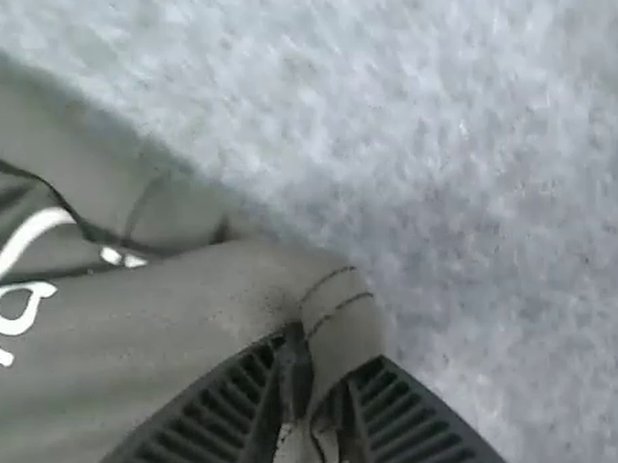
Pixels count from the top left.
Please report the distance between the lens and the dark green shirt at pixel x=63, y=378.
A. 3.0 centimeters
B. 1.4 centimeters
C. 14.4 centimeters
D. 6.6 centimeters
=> C
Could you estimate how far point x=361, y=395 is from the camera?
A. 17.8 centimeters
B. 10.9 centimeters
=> B
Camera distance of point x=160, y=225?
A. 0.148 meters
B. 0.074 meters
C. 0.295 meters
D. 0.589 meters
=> A
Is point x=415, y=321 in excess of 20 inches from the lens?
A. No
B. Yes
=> A
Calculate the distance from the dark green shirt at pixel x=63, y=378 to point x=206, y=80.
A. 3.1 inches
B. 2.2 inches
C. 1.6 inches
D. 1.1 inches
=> A
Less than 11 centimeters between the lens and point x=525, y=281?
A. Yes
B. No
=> B
